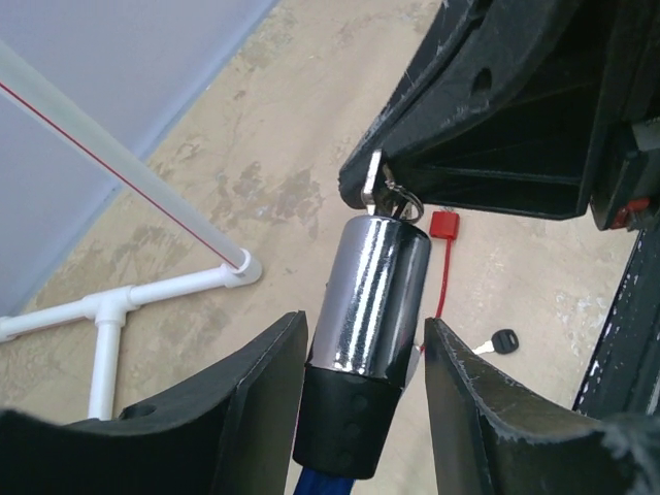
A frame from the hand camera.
* **range to the chrome cylinder:** 11 cm
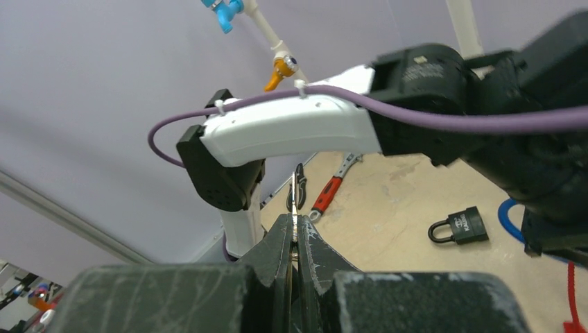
* **range to the padlock:** 49 cm
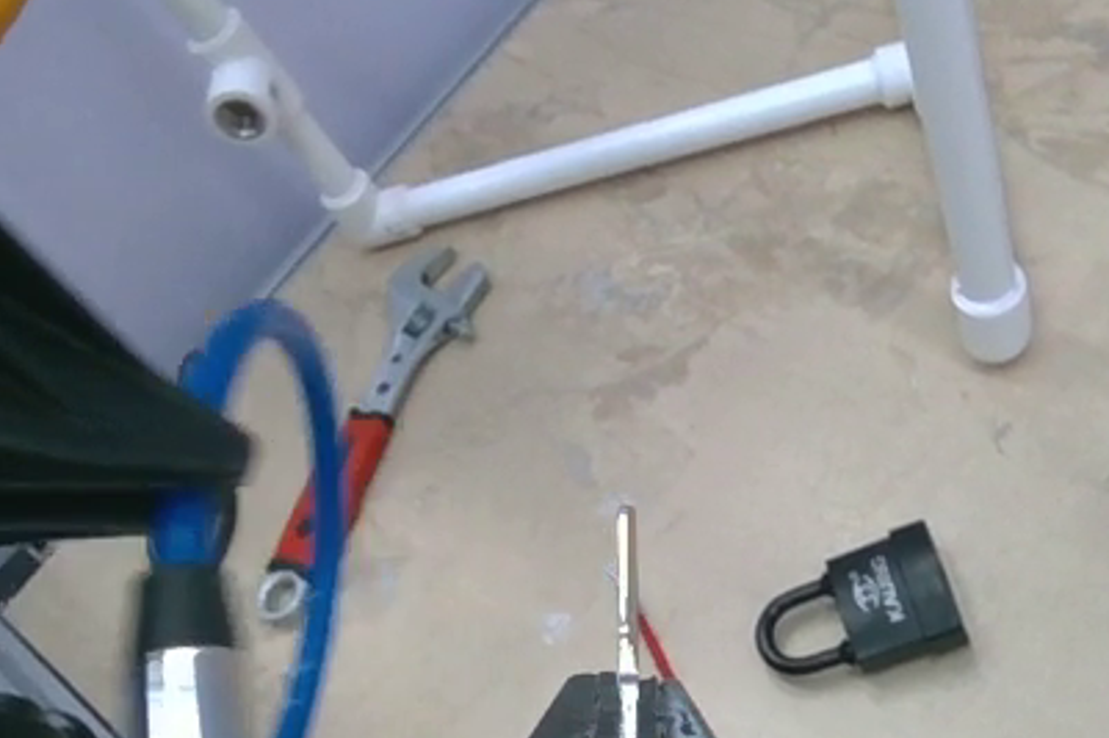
* **range to the wrench:** 72 cm
